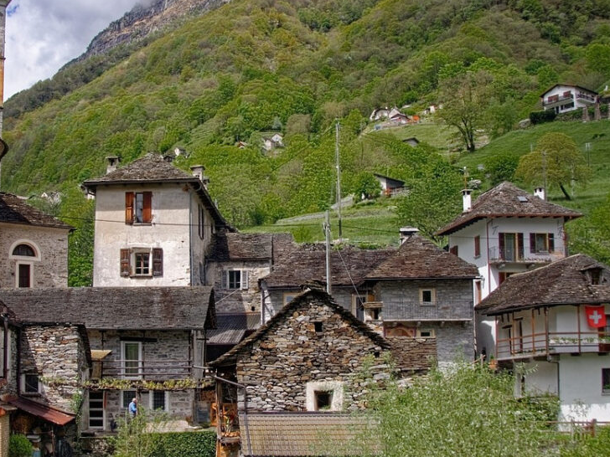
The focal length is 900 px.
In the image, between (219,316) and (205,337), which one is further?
(219,316)

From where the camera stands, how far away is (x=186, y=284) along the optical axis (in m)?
47.0

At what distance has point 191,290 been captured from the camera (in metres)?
39.1

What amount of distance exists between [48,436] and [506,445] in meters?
19.6

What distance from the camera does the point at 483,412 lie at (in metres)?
17.0

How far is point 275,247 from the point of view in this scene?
5525cm

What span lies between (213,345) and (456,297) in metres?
11.4

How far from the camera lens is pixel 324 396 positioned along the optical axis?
27.3 m

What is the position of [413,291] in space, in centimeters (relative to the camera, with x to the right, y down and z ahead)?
(497, 291, 4165)

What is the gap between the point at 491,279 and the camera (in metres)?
47.8

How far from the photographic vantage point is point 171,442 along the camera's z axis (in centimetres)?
3192

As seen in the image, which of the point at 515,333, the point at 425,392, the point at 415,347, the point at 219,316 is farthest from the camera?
the point at 219,316

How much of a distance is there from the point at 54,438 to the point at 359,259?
1939 centimetres

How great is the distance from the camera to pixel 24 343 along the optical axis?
109ft

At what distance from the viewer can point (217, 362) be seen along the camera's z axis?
2766cm

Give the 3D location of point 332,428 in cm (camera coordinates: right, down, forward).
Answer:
(70, 519, 2346)

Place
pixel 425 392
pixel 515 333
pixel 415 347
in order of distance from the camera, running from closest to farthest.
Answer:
1. pixel 425 392
2. pixel 415 347
3. pixel 515 333

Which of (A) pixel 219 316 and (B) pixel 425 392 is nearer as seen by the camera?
(B) pixel 425 392

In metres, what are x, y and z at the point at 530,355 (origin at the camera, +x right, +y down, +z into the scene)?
(9.33, 5.25, 37.69)

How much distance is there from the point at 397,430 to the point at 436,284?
25.3 metres

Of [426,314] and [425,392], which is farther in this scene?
[426,314]

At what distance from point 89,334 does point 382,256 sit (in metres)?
16.3

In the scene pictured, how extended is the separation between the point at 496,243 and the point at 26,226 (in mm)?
25203
